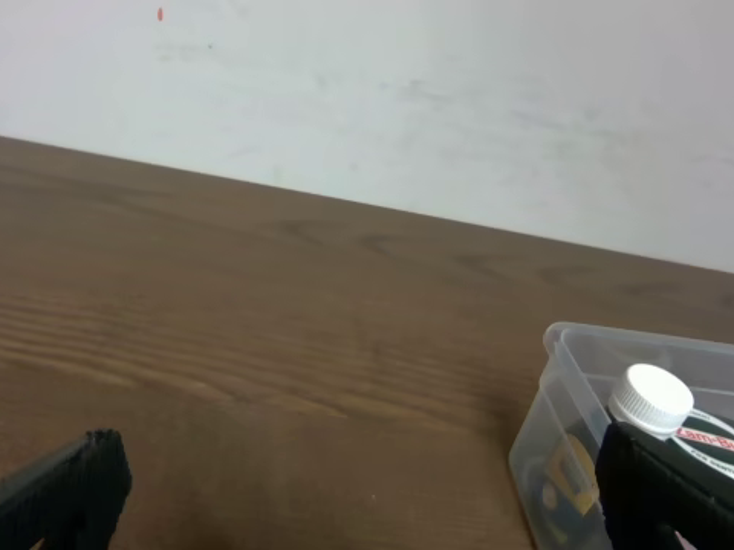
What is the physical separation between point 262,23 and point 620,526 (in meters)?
0.520

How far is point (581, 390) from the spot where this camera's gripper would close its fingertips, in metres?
0.183

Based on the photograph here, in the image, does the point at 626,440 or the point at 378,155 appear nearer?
the point at 626,440

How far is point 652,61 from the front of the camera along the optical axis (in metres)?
0.514

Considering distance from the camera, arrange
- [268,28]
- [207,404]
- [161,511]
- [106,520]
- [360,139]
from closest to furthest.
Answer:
[106,520] → [161,511] → [207,404] → [268,28] → [360,139]

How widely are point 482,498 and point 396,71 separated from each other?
0.410m

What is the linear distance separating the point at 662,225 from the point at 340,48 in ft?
1.433

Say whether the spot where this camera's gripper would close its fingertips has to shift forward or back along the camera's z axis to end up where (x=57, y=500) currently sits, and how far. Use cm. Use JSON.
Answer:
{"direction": "back", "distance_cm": 2.2}

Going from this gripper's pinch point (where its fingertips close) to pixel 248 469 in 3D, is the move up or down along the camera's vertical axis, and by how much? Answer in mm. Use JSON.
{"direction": "down", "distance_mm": 75}

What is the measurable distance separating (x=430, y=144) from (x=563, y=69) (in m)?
0.153

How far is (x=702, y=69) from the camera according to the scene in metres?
0.518

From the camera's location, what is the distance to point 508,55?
508 millimetres

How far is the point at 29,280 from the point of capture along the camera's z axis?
1.201ft

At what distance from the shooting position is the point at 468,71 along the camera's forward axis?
1.692 feet

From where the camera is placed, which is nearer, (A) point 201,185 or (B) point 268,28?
(B) point 268,28

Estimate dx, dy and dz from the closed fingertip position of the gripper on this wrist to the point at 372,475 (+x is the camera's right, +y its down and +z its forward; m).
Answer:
(0.007, 0.083, 0.194)

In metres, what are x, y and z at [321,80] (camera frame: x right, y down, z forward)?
(-0.048, -0.205, 0.520)

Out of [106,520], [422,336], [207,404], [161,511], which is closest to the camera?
[106,520]

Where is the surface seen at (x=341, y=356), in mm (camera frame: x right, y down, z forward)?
(-19, 61, 370)

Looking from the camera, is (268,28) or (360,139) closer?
(268,28)

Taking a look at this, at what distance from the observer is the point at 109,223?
0.455 metres

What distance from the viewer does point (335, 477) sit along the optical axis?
0.282 metres

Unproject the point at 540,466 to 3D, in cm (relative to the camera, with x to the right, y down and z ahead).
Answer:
(9.4, 10.4, 27.1)

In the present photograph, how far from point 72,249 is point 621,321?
0.519 m

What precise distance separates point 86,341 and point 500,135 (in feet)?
1.479

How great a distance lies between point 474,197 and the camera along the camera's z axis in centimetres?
59.1

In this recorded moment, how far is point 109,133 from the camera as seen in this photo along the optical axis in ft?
1.803
